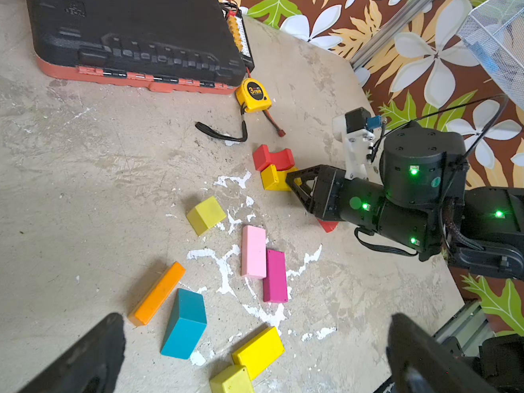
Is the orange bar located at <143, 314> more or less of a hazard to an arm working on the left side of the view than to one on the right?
more
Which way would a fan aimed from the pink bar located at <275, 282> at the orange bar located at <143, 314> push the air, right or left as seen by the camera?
left
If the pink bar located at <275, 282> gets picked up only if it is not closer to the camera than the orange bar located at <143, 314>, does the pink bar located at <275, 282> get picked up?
yes
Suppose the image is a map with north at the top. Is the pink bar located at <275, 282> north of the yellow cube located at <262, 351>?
yes
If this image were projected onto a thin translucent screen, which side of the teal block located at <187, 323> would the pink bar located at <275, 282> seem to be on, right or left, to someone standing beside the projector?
right
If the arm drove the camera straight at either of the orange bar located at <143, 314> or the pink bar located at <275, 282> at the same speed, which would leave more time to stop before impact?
the pink bar
